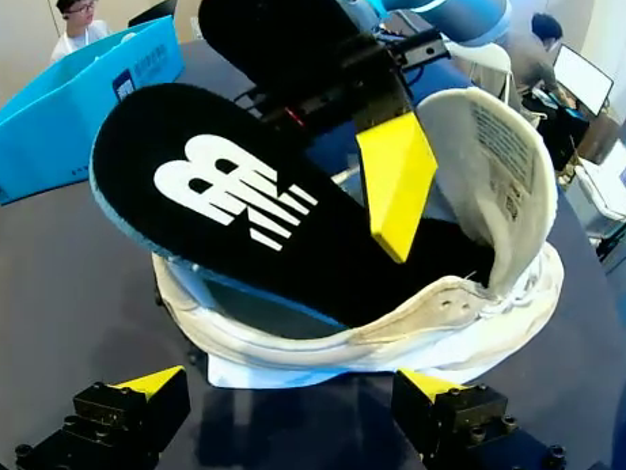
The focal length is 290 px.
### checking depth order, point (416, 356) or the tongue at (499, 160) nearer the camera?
tongue at (499, 160)

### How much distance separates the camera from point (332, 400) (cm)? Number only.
16.5

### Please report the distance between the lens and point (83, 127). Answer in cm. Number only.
23.3

